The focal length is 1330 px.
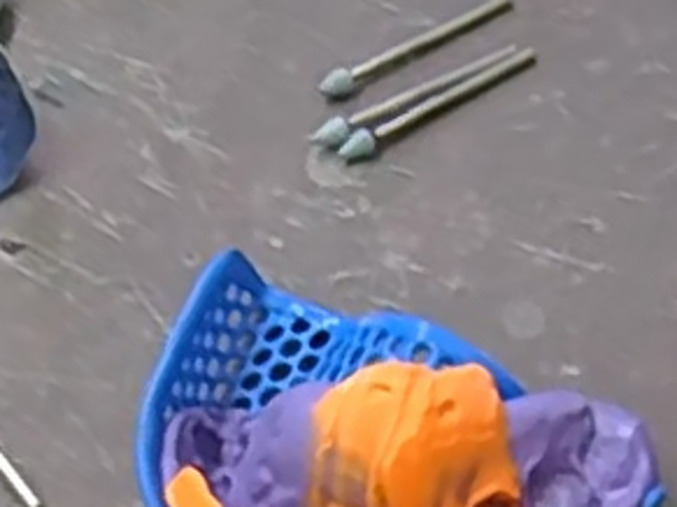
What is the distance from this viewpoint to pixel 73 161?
228 mm

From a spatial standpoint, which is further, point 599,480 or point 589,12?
point 589,12

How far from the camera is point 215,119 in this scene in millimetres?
233

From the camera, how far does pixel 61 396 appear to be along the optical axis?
20.1 cm

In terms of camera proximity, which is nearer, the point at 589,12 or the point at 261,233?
the point at 261,233

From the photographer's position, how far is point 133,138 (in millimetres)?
231

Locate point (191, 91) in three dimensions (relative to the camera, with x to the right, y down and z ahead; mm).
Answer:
(-26, -29, 237)

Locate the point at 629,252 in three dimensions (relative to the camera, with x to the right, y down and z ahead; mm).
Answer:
(47, 0, 213)

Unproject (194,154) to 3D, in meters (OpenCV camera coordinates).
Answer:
(-0.025, -0.017, 0.228)

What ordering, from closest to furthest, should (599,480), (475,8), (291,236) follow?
(599,480), (291,236), (475,8)

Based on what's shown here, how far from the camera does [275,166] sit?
22.6 centimetres

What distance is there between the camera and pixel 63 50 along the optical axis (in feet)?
0.804

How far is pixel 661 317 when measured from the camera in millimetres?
206

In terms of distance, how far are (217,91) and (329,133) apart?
24 millimetres

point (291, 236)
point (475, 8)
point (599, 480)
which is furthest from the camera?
point (475, 8)

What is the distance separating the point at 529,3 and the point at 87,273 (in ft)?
0.317

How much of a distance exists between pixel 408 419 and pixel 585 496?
0.028m

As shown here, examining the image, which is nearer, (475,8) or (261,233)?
(261,233)

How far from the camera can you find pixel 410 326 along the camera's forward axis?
18.8 cm

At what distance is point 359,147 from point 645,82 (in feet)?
0.175

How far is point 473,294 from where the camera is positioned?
0.685 feet

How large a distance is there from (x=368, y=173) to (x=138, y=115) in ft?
0.142

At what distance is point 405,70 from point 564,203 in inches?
1.55
